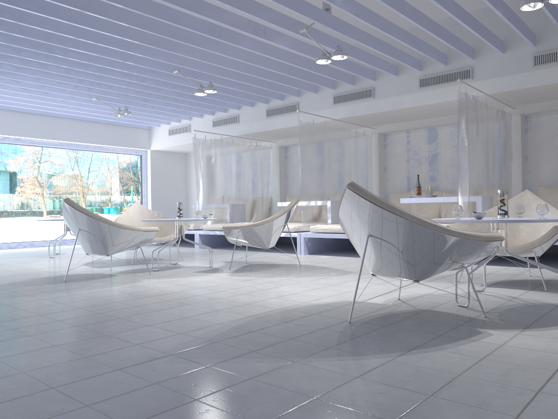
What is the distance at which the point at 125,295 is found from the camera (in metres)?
3.55

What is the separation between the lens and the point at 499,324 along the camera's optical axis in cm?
249

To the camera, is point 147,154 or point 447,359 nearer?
point 447,359

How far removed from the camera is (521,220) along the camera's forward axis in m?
2.73

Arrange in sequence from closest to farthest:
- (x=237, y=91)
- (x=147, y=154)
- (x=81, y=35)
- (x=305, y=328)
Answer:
(x=305, y=328), (x=81, y=35), (x=237, y=91), (x=147, y=154)

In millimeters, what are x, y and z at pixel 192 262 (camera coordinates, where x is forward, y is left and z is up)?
(5830, 1042, -641)

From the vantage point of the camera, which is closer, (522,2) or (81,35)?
(522,2)

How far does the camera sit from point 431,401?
1.52 meters

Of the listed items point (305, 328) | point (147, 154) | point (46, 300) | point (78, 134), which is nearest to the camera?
point (305, 328)

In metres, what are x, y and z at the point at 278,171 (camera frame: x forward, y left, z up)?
(9.53, 0.01, 0.76)

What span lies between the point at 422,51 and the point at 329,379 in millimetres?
4942

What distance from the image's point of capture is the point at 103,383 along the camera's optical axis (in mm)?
1720

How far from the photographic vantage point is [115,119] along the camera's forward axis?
964cm

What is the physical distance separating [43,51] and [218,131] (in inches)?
158

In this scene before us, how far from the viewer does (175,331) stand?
2464 millimetres

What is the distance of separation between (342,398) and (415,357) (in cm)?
55

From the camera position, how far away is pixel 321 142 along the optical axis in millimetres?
7019

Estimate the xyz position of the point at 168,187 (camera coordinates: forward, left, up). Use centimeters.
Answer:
(1103, 252, 50)

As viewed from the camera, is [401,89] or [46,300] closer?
[46,300]

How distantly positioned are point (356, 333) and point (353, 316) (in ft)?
1.24

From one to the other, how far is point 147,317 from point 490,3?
3997 millimetres

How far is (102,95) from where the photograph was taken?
755 cm

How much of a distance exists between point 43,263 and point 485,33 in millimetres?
5847
